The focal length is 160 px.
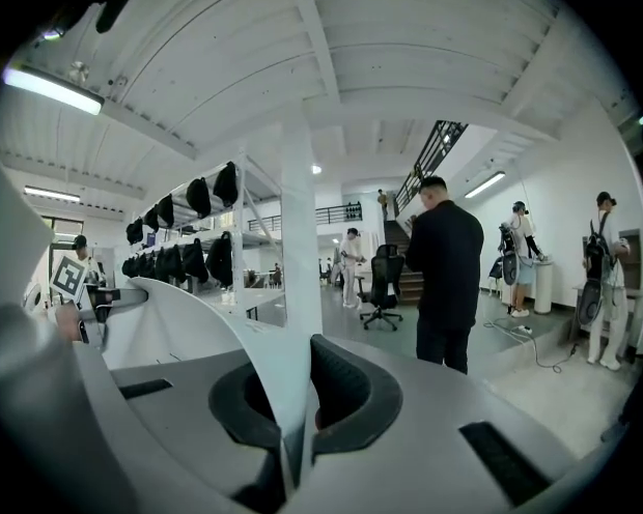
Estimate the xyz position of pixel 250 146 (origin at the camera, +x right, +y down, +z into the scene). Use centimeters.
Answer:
(-79.8, -126.2, 147.5)

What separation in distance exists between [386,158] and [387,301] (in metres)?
5.809

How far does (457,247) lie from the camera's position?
0.684m

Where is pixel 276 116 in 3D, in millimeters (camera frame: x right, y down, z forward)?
(-450, -1445, 1257)

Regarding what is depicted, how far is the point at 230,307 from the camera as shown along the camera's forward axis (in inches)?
28.83

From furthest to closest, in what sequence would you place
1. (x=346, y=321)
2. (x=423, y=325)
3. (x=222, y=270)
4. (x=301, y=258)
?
(x=346, y=321), (x=301, y=258), (x=423, y=325), (x=222, y=270)

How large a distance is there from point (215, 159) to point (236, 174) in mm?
1424

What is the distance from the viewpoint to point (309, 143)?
4.164 ft

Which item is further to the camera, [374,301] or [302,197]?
[374,301]

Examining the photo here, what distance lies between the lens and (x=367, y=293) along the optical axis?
7.056 feet

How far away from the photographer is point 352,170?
5.547 m

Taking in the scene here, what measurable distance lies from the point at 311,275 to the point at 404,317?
1.924 meters

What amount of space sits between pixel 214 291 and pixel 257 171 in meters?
1.012

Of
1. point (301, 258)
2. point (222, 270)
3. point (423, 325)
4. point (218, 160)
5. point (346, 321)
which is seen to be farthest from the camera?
point (346, 321)

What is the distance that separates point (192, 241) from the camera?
0.797 meters

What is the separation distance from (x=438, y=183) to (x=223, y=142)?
7.039 ft

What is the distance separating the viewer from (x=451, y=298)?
2.284 feet

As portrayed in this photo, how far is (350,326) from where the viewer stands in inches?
84.91

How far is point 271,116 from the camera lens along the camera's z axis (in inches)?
49.99

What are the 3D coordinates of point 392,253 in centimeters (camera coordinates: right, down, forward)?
(89.6, -4.6, 189.5)

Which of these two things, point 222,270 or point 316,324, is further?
point 316,324

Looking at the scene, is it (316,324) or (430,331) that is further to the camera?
(316,324)

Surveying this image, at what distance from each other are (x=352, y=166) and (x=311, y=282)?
584.7 cm
